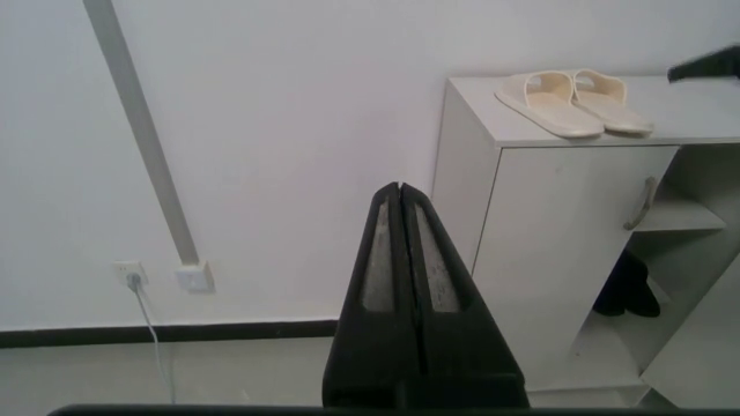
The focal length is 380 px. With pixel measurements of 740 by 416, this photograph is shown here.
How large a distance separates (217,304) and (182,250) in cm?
22.9

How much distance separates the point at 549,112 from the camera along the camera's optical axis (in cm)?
58.0

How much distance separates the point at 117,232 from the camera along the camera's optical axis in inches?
36.29

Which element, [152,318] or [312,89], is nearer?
[312,89]

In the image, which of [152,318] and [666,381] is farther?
[152,318]

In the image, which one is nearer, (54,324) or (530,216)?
(530,216)

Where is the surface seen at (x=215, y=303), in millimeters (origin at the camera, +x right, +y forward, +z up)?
(-439, 1090, -261)

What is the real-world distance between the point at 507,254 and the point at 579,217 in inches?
5.21

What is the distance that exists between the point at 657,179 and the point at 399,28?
0.517m

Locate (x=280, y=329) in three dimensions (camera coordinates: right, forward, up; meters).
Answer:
(-0.267, 1.161, -0.360)

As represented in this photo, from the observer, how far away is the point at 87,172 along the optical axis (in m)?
0.825

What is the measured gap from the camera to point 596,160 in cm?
55.3

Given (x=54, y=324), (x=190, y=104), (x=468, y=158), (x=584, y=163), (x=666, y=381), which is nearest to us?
(x=584, y=163)

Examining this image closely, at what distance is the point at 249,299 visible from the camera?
1.093m

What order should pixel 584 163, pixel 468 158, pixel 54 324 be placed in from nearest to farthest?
1. pixel 584 163
2. pixel 468 158
3. pixel 54 324

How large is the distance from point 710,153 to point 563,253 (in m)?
0.437

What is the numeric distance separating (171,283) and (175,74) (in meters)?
0.578

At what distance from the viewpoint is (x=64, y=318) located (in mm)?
1077

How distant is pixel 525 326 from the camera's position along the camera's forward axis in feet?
2.618

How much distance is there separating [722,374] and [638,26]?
30.58 inches

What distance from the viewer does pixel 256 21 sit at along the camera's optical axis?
0.689 meters

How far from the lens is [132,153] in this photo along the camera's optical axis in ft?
2.646

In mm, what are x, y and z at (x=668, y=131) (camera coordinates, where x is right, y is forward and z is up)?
(458, 560, 125)
